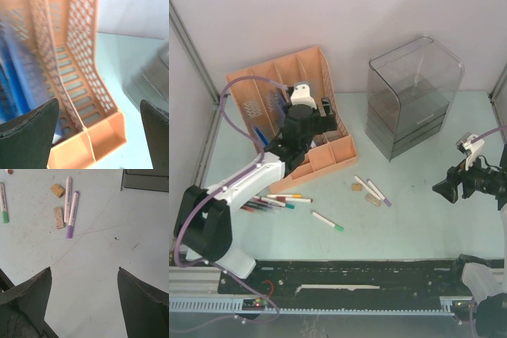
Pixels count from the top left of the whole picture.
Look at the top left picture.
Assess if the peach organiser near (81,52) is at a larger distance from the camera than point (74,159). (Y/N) Y.
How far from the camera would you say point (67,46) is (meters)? 0.433 meters.
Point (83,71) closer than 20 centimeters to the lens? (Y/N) N.
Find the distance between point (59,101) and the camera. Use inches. 14.5 inches.
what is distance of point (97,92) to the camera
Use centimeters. 36.5 centimeters.
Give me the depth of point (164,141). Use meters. 0.089 meters.
